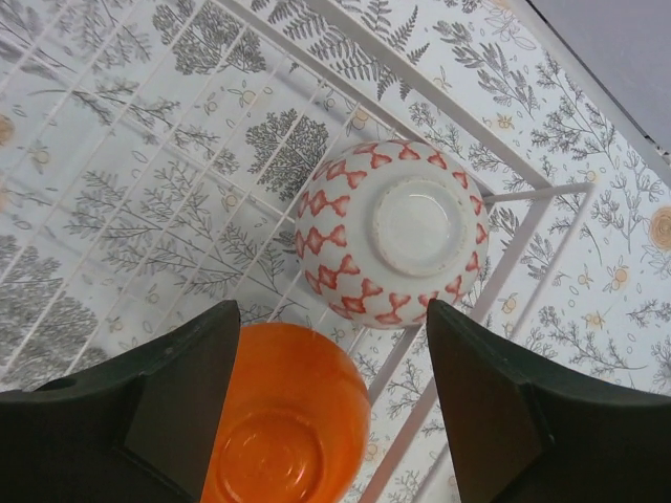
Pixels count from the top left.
Prompt: Is the dish rack near (91, 266) located at the right of the gripper, in this picture? Reply YES or NO.
Response: NO

Prompt: Is the orange bowl near (291, 434) located at the right of the gripper, in this picture? Reply YES or NO.
Response: NO

Prompt: What's the forward offset of the dish rack near (91, 266) from the fingertips along the tool axis, in millimeters? A rough figure will do.
Response: 82

